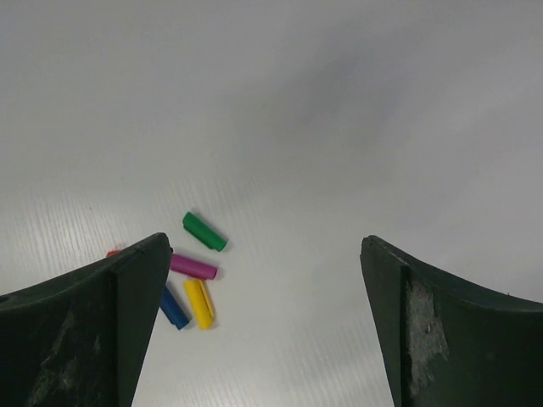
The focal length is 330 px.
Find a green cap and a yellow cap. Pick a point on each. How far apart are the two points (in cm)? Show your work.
Green cap: at (203, 231), depth: about 27.6 cm
Yellow cap: at (200, 303), depth: about 27.1 cm
Difference across the image: about 5.8 cm
Depth difference = 27.6 - 27.1 = 0.5 cm
Total distance = sqrt(difference across the image^2 + depth difference^2) = sqrt(5.8^2 + 0.5^2) = 5.8 cm
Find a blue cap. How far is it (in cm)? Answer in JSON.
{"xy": [175, 309], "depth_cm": 27.0}
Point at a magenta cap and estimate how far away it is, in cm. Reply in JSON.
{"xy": [193, 266], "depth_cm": 27.4}
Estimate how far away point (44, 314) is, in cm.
6.6
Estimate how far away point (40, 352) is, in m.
0.065
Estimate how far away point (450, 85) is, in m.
0.298
